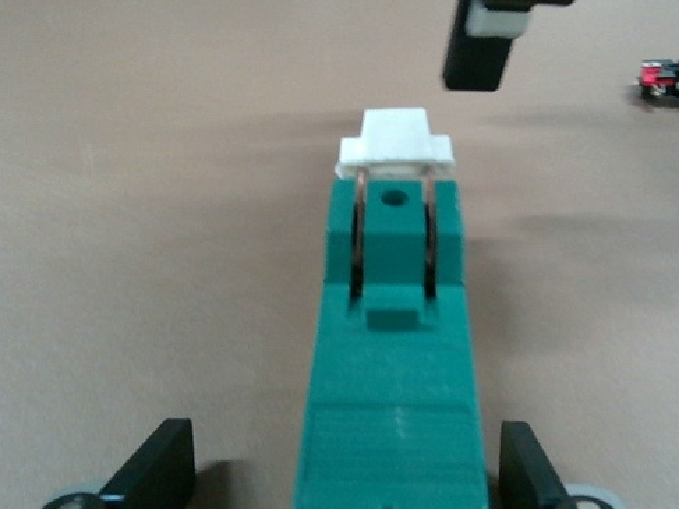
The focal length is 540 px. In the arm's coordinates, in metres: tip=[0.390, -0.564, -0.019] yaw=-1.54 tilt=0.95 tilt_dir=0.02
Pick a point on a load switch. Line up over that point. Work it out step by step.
Load switch: at (392, 370)
Going straight down, the gripper lands at: (346, 453)
Error right in the picture ≈ 0.014 m
Error up in the picture ≈ 0.002 m
Picture right, in the arm's axes = (cos(yaw), sin(yaw)) = (cos(-1.54), sin(-1.54)) = (0.031, -1.000)
Picture up, in the arm's axes = (-sin(yaw), cos(yaw)) = (1.000, 0.031)
Move = error right * picture right + error up * picture up = 0.014 * (0.031, -1.000) + 0.002 * (1.000, 0.031) = (0.002, -0.014) m
New position = tip + move = (0.390, -0.564) + (0.002, -0.014) = (0.392, -0.578) m
Distance to move = sqrt(0.002^2 + (-0.014)^2) = 0.014 m
Lined up before the move (within 0.02 m)? 0.014 < 0.02, so yes
